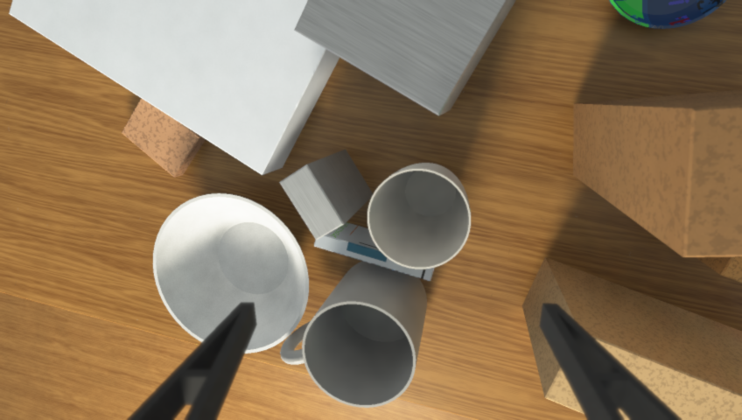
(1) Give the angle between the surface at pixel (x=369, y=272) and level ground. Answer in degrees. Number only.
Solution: 89
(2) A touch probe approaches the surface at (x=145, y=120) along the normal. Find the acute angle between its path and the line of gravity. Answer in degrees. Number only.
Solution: 0
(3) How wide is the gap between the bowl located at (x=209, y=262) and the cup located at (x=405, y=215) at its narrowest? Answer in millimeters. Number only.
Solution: 71
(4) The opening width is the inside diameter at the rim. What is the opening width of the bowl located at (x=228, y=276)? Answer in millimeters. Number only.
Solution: 127
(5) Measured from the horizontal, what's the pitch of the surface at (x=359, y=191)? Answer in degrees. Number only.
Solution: 90
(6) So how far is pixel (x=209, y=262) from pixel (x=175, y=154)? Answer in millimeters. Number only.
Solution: 97
